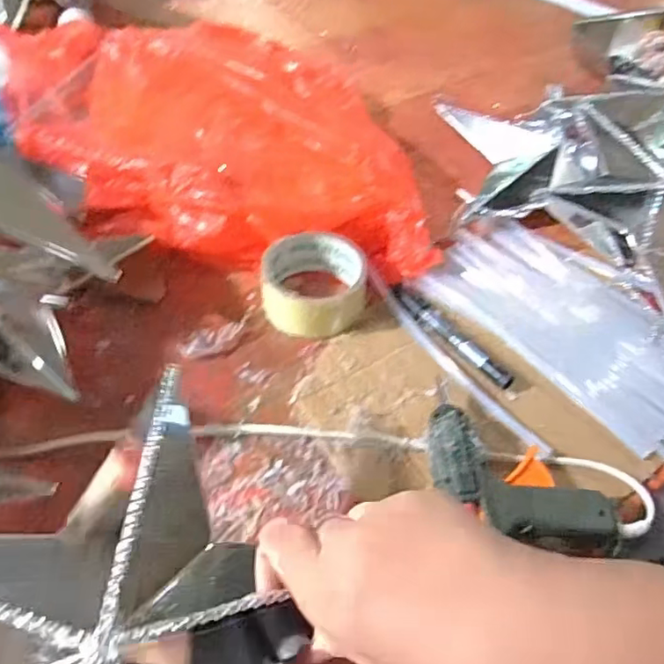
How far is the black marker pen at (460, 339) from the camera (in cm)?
47.0
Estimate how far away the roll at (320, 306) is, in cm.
47.4
